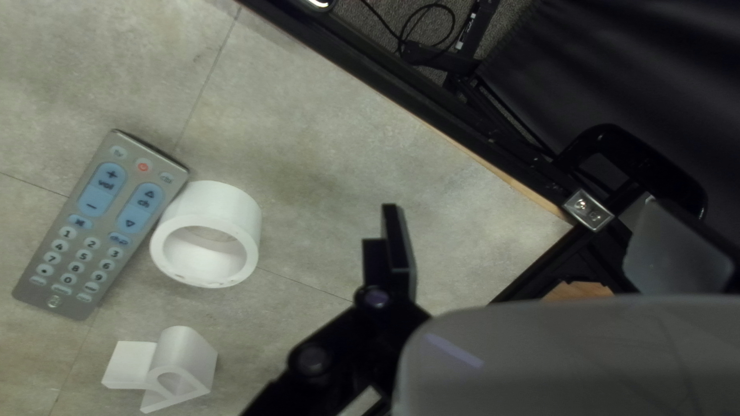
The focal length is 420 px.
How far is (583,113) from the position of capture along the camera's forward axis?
32.70 inches

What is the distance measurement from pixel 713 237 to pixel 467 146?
179 millimetres

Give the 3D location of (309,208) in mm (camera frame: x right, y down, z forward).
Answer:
(-42, -2, 304)

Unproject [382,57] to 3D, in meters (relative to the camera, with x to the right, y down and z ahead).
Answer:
(0.009, -0.093, 0.250)

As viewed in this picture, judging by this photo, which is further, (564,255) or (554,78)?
(554,78)

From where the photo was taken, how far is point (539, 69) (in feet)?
3.285

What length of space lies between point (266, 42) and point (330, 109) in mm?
53

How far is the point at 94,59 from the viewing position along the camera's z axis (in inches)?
8.98

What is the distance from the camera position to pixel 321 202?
302 mm

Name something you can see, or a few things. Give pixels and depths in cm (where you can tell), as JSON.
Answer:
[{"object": "white ring", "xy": [207, 235]}, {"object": "remote", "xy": [100, 223], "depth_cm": 26.3}, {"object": "white bracket", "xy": [166, 368], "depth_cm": 33.4}]

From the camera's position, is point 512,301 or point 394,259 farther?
point 512,301

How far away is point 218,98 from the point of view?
0.817ft

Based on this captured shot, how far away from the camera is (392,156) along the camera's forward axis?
287mm

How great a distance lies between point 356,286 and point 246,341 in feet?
0.388

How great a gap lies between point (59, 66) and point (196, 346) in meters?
0.240

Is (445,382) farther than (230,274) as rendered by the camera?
No

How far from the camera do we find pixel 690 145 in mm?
619

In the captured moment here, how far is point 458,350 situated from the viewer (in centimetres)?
7.4
